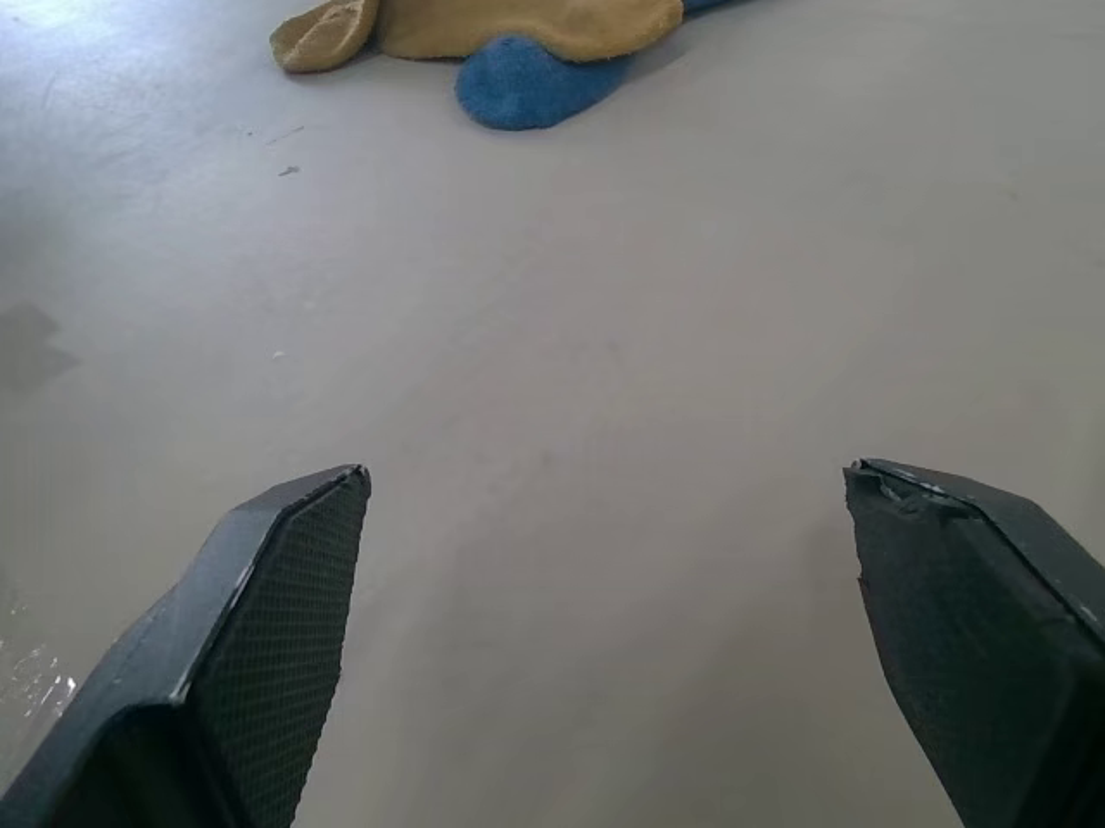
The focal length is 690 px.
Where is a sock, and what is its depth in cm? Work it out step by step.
Pixel: (511, 85)
Endpoints: (460, 73), (600, 99)
Apparent size = sqrt((600 - 460)^2 + (99 - 73)^2) = 142 px
Physical size ≈ 6.1 cm
Distance = focal length * physical size / apparent size = 690 * 6.1 / 142 = 29.6 cm
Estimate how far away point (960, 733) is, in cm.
6.9
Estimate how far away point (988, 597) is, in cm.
6.5
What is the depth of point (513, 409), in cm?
17.9
